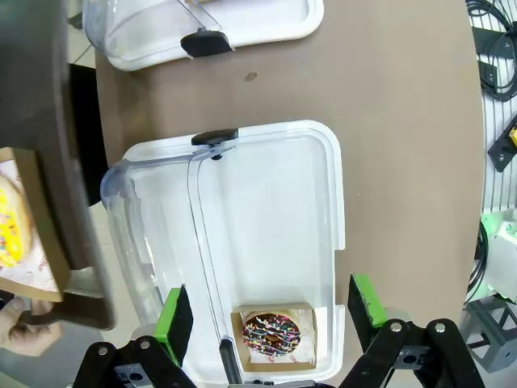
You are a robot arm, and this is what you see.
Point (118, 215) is 38 mm above the tabletop.
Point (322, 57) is 0 mm above the tabletop.
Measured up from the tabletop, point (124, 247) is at 41 mm.
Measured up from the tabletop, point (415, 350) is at 322 mm.
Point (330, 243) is 16 mm above the tabletop.
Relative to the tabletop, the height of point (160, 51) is 16 mm.
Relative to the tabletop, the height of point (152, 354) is 330 mm.
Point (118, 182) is 29 mm above the tabletop.
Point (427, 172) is 0 mm above the tabletop.
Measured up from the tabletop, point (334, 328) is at 24 mm.
